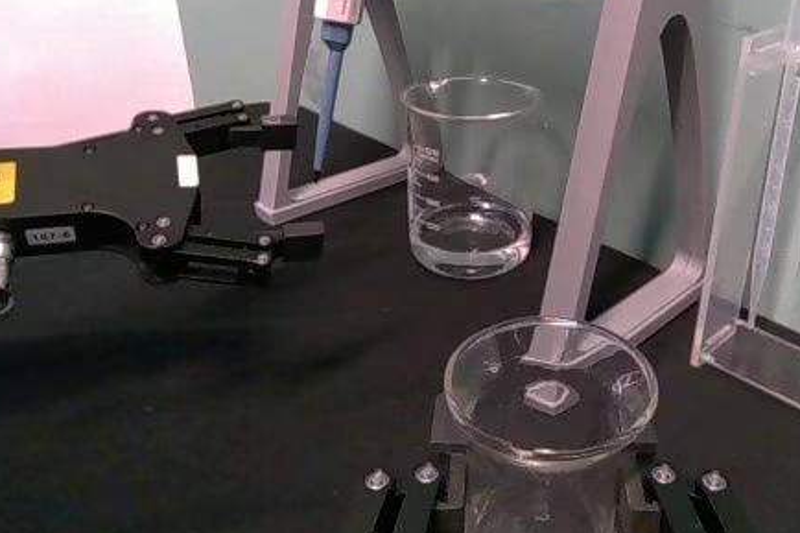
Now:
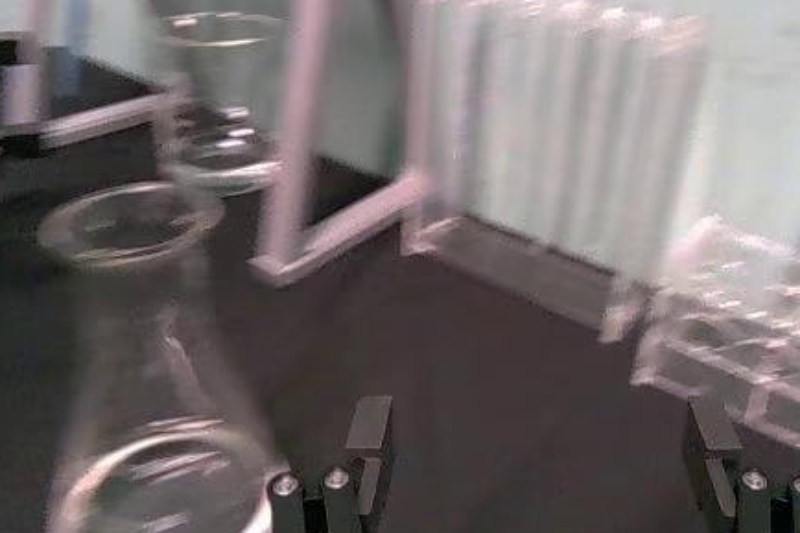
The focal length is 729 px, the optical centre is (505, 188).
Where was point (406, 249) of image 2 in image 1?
[698, 358]
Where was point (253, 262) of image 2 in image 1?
hidden
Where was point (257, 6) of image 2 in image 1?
[507, 70]
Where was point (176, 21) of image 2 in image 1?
[429, 87]
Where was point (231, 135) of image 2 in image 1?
[480, 211]
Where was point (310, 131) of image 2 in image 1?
[598, 228]
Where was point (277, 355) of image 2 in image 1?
hidden
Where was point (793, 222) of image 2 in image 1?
out of view
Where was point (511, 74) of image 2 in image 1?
out of view
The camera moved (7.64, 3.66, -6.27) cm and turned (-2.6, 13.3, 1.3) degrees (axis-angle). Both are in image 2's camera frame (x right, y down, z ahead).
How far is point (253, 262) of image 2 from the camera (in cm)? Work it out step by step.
Match in image 1: hidden, so can't triangulate
Estimated depth ≈ 46.5 cm
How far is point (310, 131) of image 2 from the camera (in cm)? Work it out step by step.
Match in image 1: (598, 228)
Lens distortion: small
With the camera's turn undone = (598, 228) rotated by (2.6, -13.3, -1.3) degrees = (428, 194)
Shift in x = 428 − 310 = 118 px
Pixels from centre = 428 − 505 = -77 px
Depth = (focal length × move right − pixels from centre × move ahead) ÷ shift = (729 × 7.64 − (-77) × (-6.27)) ÷ 118 = (5569.56 − 482.79) ÷ 118 = 5086.77 ÷ 118 = 43.1 cm
